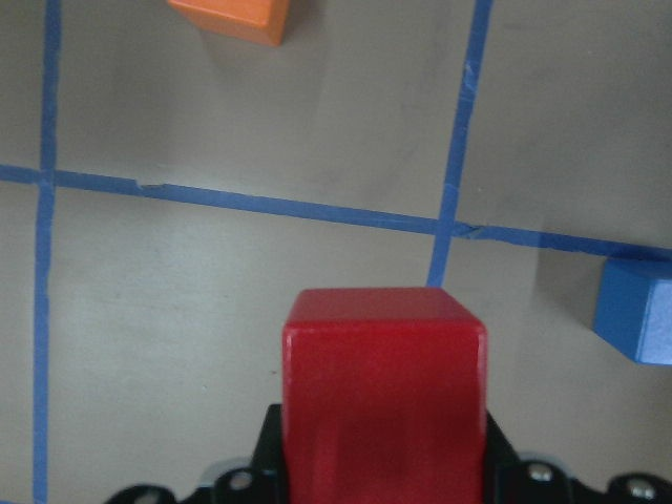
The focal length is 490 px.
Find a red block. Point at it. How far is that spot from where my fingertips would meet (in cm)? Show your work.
Where the fingertips would meet: at (374, 427), depth: about 16.0 cm
Red block: at (383, 382), depth: about 11.7 cm
Ahead = object depth - fingertip depth = 11.7 - 16.0 = -4.3 cm
Right of the fingertips: about -0.1 cm
Down from the fingertips: about -2.6 cm
Total distance = sqrt(ahead^2 + right^2 + down^2) = sqrt((-4.3)^2 + (-0.1)^2 + (-2.6)^2) = 5.0 cm
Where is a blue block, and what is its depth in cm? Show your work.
Location: (633, 317)
Opposite edges: (632, 260), (632, 359)
Size in pixels = 359 - 260 = 99 px
Physical size: about 6.0 cm
Depth = focal length * physical size / size in pixels = 490 * 6.0 / 99 = 29.7 cm
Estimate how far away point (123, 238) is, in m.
0.305
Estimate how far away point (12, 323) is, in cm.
31.6
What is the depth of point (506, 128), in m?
0.290
